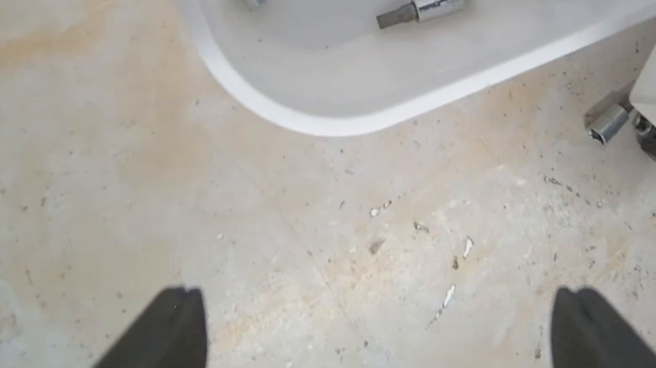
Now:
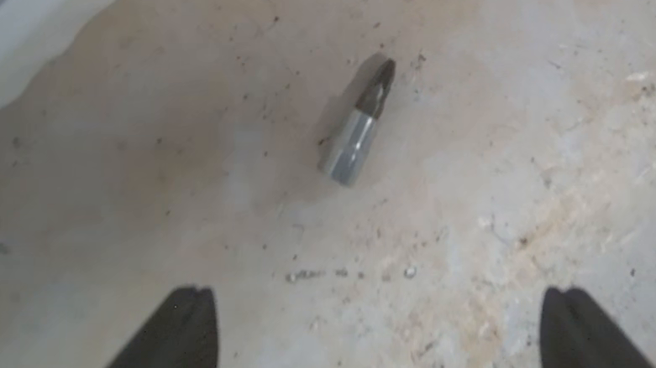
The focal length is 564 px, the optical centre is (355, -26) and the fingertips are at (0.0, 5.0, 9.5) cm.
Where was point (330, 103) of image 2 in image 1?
[605, 96]
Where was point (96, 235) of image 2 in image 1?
[468, 105]
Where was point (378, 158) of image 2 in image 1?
[609, 138]
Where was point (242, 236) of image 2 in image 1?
[533, 145]
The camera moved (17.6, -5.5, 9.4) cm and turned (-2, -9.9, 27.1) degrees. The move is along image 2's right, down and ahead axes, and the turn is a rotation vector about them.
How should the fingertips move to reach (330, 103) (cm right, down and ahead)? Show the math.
Same point in image 1: (605, 96)
Lens distortion: small
Without the rotation = (605, 96) rotated by (2, 9.9, -27.1) degrees = (756, -76)
Disparity in x = 756 - 330 = 426 px
Pixels from centre = 756 - 355 = 401 px
Depth = (focal length * move right - pixels from centre * move ahead) / disparity = (564 * 17.6 - 401 * 9.4) / 426 = (9926.4 - 3769.4) / 426 = 6157 / 426 = 14.5 cm
Right of the camera ~ -0.7 cm
Down from the camera ~ 3.1 cm
From the fingertips = (right, down, depth) - fingertips = (-0.7, 3.1, 14.5) - (0.0, 5.0, 9.5) = (-0.7, -1.9, 5.0) cm
Between the fingers? no
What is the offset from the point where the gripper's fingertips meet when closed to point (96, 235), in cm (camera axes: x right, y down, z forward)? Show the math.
Same point in image 1: (468, 105)
Lens distortion: small
Without the rotation = (468, 105) rotated by (2, 9.9, -27.1) degrees = (616, 0)
Disparity in x = 616 - 96 = 520 px
Pixels from centre = 616 - 355 = 261 px
Depth = (focal length * move right - pixels from centre * move ahead) / disparity = (564 * 17.6 - 261 * 9.4) / 520 = (9926.4 - 2453.4) / 520 = 7473 / 520 = 14.4 cm
Right of the camera ~ -6.6 cm
Down from the camera ~ 6.3 cm
From the fingertips = (right, down, depth) - fingertips = (-6.6, 6.3, 14.4) - (0.0, 5.0, 9.5) = (-6.6, 1.3, 4.9) cm
Between the fingers? no
